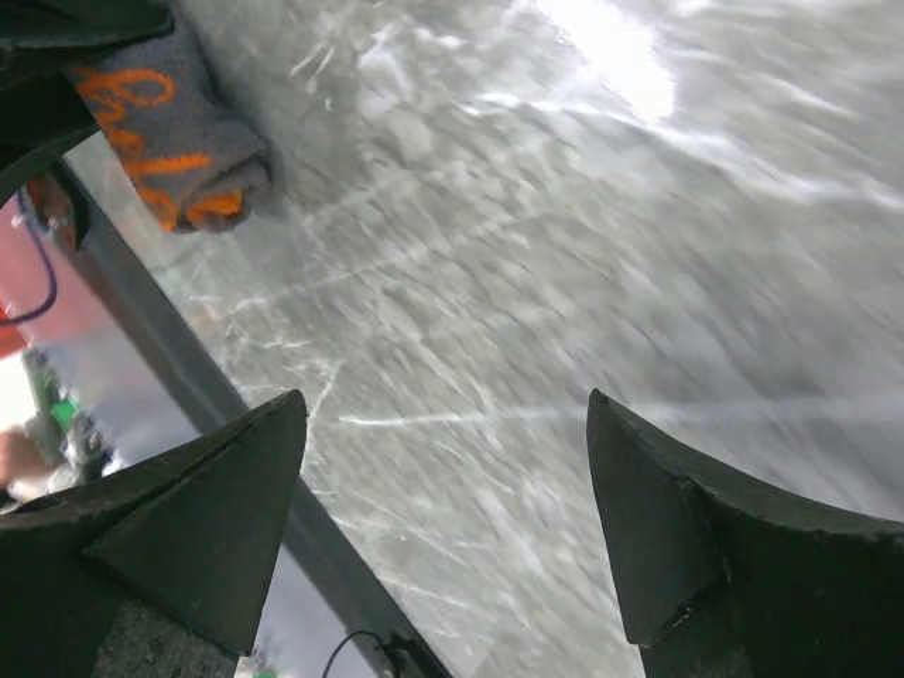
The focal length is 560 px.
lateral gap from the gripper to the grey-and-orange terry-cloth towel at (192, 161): left by 10.5 cm
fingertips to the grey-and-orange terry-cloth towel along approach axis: 11.4 cm
